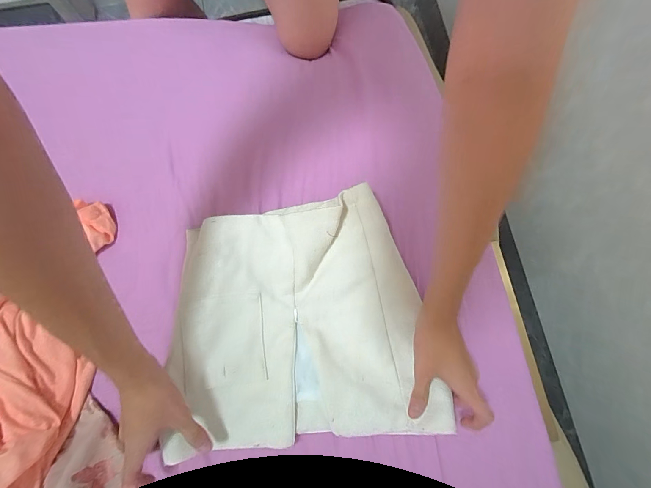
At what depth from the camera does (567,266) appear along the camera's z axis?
673mm

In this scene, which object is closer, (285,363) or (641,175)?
(285,363)

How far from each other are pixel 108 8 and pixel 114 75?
3.096 ft

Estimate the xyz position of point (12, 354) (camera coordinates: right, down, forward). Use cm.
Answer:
(-38.7, 13.7, 37.1)

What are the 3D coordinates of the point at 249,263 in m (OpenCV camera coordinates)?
(-0.100, 0.026, 0.399)

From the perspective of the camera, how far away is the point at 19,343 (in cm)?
37.4

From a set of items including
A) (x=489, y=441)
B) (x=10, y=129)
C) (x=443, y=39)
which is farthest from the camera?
(x=443, y=39)

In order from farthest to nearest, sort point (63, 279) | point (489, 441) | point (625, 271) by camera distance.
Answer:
point (625, 271) → point (489, 441) → point (63, 279)

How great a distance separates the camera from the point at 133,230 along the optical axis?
441 millimetres

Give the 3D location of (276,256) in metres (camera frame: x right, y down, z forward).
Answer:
(-0.065, 0.017, 0.402)

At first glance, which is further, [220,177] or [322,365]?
[220,177]

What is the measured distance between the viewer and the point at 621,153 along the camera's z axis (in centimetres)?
52.5

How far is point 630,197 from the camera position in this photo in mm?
524

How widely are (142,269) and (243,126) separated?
25.9cm

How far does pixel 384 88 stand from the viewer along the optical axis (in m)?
0.499

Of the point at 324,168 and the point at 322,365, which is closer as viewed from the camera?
the point at 322,365

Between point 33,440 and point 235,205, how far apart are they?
1.196 feet

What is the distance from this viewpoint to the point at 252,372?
0.387 metres

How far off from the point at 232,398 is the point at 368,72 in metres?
0.540

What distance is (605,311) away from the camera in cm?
60.8

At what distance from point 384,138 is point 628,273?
52.7cm

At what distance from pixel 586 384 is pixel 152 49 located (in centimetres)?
112.5

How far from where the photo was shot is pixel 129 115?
47.3cm
